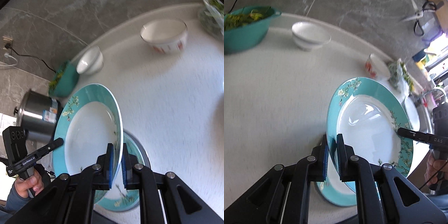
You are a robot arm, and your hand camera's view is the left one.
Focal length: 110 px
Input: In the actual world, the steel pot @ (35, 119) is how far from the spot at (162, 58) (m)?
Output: ~0.518 m.
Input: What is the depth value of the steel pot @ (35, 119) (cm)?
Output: ~38.1 cm.
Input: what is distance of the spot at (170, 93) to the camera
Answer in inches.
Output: ~7.2 in.
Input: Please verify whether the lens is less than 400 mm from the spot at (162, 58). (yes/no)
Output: Yes.
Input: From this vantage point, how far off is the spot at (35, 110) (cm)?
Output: ~38.7 cm.
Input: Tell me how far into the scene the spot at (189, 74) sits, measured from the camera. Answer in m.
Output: ~0.160 m.
